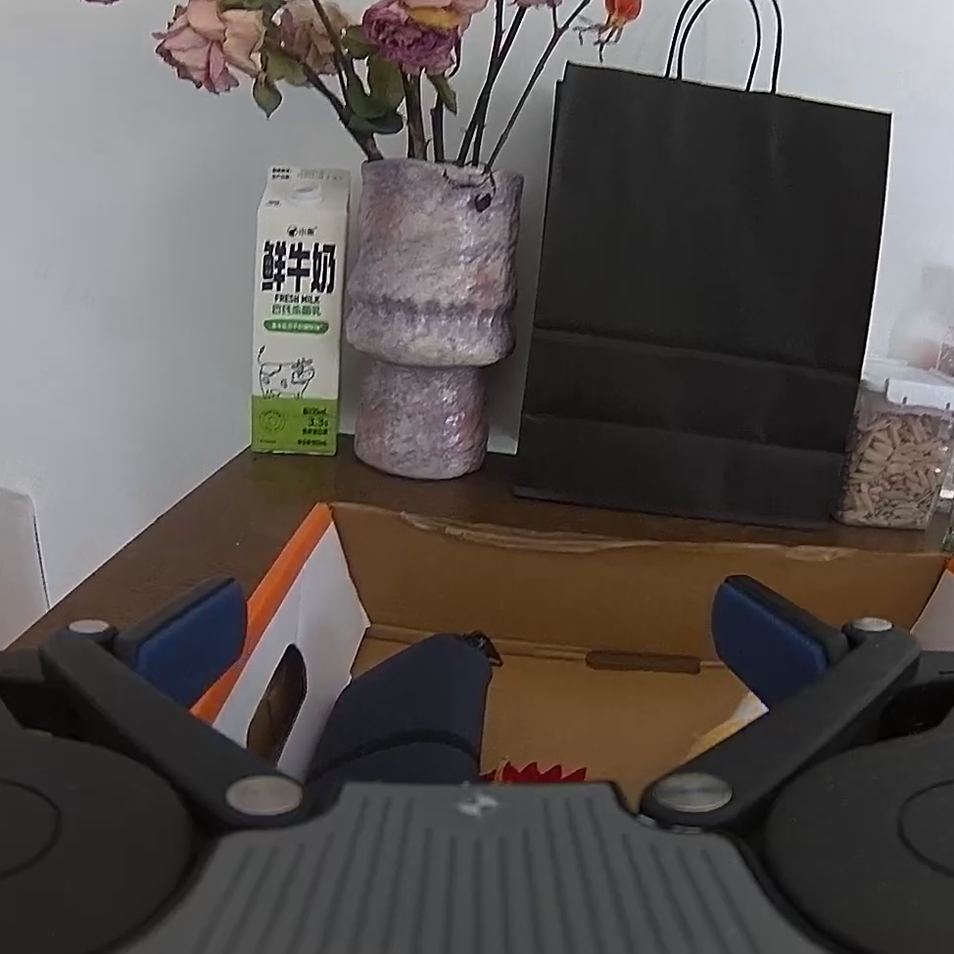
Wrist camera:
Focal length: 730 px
Which item is narrower across in real life, the cardboard box seen at (304, 208) or the black paper bag seen at (712, 221)?
A) the cardboard box B) the black paper bag
Answer: A
The black paper bag seen at (712, 221) stays where it is. Does the cardboard box seen at (304, 208) need to be moved left or right to reach it?
A) left B) right
Answer: B
